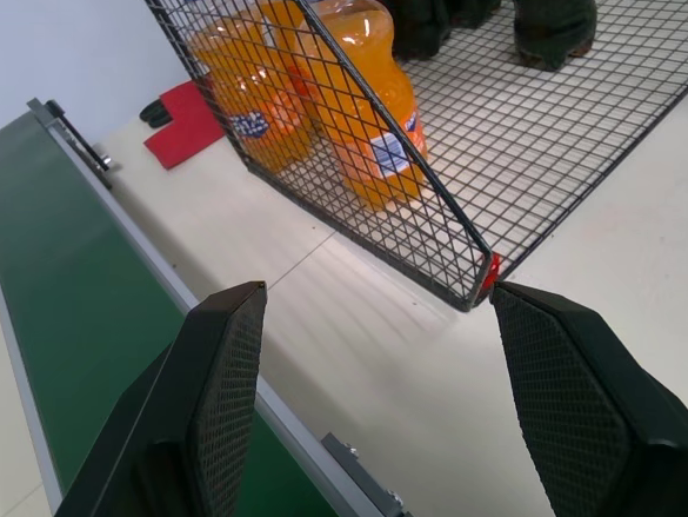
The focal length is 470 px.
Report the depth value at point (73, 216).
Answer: Depth: 12.8 in.
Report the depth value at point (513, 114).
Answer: Depth: 13.9 in.
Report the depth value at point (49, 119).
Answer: Depth: 19.4 in.
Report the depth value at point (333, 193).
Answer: Depth: 14.1 in.
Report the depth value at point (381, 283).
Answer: Depth: 11.5 in.
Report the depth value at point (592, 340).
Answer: Depth: 2.8 in.
